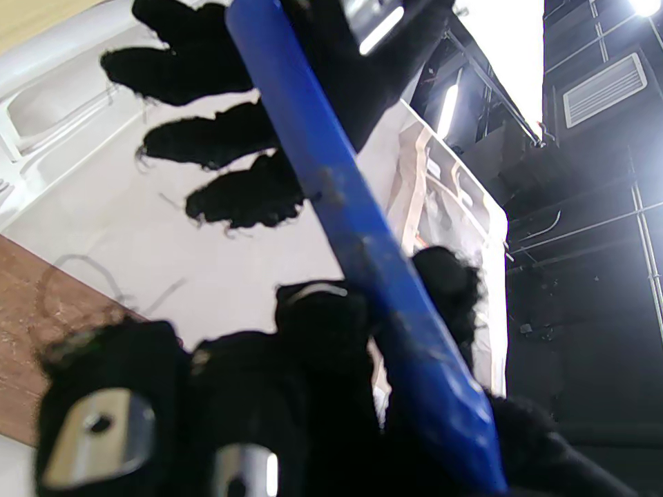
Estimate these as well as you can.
Prompt: The point at column 465, row 83 — depth?
Response: 4.59 m

Prompt: please estimate depth for the point at column 97, row 355
Response: 0.08 m

Prompt: The point at column 576, row 261 from the point at column 97, row 355, distance?
Response: 3.59 m

Prompt: Which one is more in the foreground, the point at column 552, row 121 or the point at column 96, row 361?
Response: The point at column 96, row 361

Prompt: Distance, the point at column 465, row 83 to the point at column 552, row 121?
Response: 1.57 m

Prompt: does the point at column 628, row 49 exceed 8 m in distance from the camera
Response: No

Prompt: How far apart, point to point, are the point at column 96, row 361 and the point at column 596, row 183?
Response: 3.79 m

